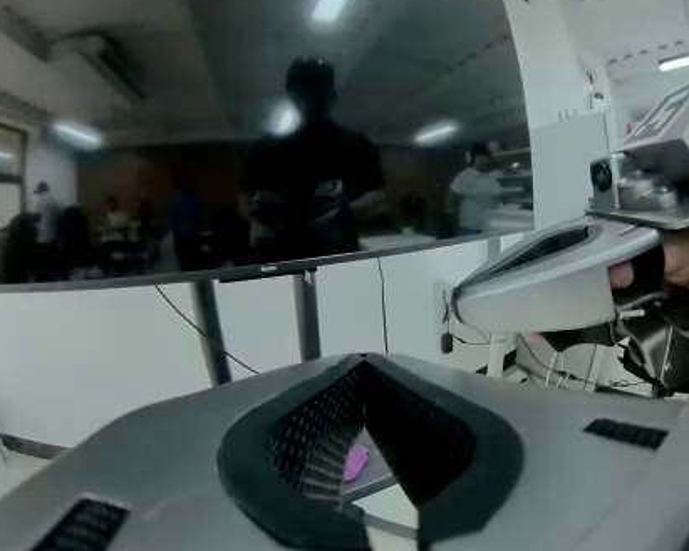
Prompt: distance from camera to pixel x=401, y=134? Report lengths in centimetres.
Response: Looks like 37.5 centimetres.

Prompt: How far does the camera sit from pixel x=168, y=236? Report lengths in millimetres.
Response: Somewhere near 313 millimetres.

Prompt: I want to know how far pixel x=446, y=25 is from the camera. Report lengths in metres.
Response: I'd say 0.342 metres.

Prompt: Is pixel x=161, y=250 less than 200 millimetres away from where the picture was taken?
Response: Nope.

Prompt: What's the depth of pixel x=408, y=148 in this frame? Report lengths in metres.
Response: 0.385 metres.

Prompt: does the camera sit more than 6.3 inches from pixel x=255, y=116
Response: Yep.

